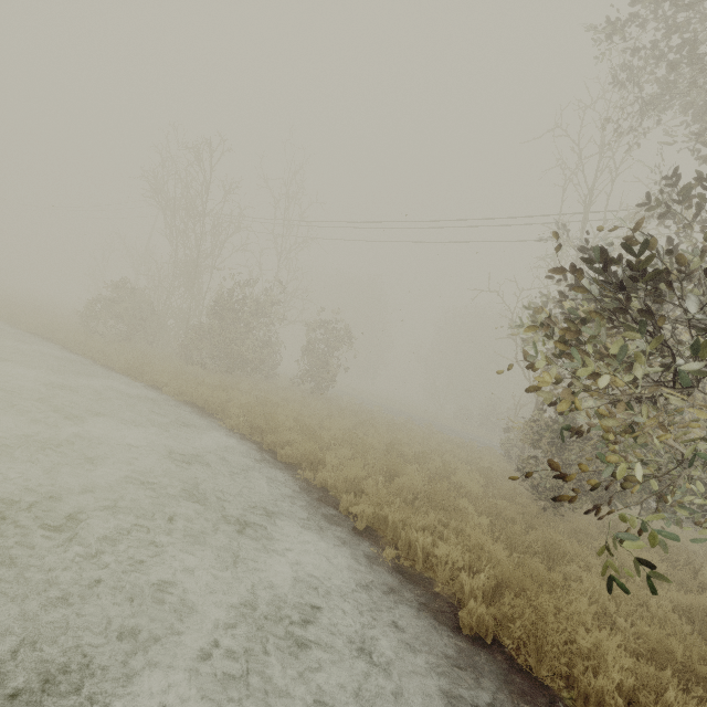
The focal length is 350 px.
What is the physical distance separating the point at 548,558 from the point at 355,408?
1401 centimetres

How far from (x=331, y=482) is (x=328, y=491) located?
0.60ft

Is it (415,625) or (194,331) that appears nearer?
(415,625)

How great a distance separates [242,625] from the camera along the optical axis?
11.6 ft

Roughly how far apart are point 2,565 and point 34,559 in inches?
9.7

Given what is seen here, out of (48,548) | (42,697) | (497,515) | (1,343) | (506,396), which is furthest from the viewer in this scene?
(506,396)

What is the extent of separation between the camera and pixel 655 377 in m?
9.67

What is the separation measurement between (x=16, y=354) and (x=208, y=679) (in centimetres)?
1428

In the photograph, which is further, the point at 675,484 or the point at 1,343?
the point at 1,343

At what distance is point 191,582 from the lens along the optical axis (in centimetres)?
396

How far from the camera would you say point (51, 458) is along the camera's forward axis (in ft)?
19.8

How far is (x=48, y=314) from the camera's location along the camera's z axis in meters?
20.8

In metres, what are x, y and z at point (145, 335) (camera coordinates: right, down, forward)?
(-12.29, -1.08, 20.86)

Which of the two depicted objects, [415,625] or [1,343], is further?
[1,343]

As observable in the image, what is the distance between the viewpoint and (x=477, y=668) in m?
3.63

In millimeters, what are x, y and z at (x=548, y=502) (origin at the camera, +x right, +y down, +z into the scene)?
(4968, 3786, 9008)

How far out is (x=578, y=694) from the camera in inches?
133

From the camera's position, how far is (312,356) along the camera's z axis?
21.2 m

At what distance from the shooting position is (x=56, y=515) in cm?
457

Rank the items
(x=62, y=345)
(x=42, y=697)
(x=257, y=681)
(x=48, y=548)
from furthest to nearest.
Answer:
(x=62, y=345), (x=48, y=548), (x=257, y=681), (x=42, y=697)

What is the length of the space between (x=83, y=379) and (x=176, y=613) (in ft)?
34.4

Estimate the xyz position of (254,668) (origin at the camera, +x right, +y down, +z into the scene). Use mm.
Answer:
(-867, 2767, 3102)
